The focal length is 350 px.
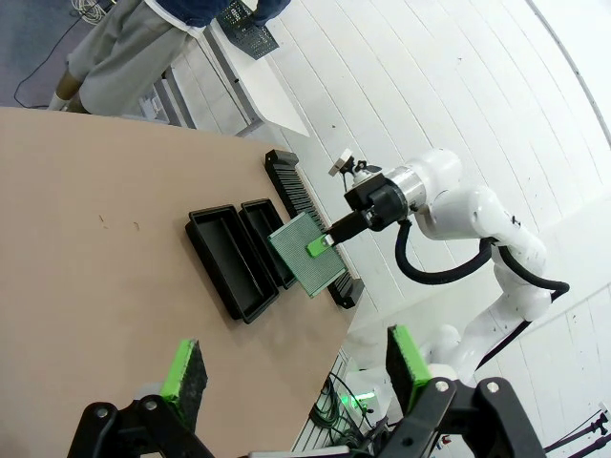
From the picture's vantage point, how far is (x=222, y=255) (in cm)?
57.2

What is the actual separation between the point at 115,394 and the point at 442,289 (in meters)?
1.921

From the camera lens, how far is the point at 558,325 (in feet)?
5.442

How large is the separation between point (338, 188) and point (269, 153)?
46.13 inches

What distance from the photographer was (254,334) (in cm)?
54.7

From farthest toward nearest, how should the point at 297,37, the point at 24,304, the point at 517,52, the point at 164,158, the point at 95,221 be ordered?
1. the point at 297,37
2. the point at 517,52
3. the point at 164,158
4. the point at 95,221
5. the point at 24,304

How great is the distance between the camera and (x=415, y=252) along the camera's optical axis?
1.950 meters

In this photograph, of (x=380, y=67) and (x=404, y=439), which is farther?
(x=380, y=67)

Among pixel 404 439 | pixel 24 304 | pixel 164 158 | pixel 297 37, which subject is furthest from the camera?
pixel 297 37

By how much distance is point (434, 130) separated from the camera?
1806 millimetres

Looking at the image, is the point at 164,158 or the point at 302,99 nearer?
the point at 164,158

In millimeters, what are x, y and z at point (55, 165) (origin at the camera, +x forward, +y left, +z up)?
(336, 300, 82)

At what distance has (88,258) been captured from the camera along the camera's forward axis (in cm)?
33.5

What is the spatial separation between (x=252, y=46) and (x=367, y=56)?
0.821 metres

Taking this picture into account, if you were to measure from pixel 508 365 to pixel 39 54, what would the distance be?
3349mm

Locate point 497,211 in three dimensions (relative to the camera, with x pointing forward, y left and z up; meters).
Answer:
(0.539, -0.337, 0.039)

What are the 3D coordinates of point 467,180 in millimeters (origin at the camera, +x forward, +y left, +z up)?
(1782, -913, 297)

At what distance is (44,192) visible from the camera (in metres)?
0.309

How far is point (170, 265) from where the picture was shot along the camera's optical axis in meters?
0.452

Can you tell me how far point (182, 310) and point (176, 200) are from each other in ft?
0.610

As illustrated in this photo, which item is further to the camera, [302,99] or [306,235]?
[302,99]

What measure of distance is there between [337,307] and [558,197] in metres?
1.589

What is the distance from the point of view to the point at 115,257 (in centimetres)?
37.3
